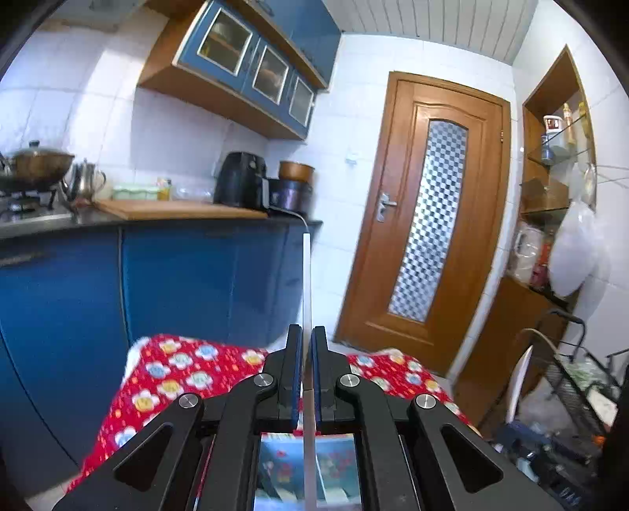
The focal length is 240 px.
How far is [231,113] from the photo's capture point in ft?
3.507

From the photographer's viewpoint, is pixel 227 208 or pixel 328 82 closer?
pixel 227 208

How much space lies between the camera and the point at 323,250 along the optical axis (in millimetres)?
1588

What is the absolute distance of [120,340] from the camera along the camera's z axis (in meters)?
0.497

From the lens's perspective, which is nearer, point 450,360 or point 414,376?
point 414,376

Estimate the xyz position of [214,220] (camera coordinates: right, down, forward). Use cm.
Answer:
(-30.6, -15.8, 73.1)

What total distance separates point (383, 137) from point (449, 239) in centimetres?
75.2

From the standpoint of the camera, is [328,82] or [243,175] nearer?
[243,175]

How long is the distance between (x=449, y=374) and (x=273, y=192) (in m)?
1.653

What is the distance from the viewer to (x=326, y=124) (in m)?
1.430

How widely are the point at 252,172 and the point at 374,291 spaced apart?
39.56 inches

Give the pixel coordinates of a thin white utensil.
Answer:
(307, 283)

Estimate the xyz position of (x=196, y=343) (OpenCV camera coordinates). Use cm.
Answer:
(-21.5, 14.1, 41.3)

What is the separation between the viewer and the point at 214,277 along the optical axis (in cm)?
81.9

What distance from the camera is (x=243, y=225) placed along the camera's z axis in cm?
87.8

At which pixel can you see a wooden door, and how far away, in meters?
(429, 220), 1.312 meters

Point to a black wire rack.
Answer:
[578,377]

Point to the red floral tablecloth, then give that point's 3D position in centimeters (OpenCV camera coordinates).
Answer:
[177, 377], at (-20.8, 17.1, 31.6)

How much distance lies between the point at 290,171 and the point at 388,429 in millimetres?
1448

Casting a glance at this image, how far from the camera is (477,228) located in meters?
1.184

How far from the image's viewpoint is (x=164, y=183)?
917 mm
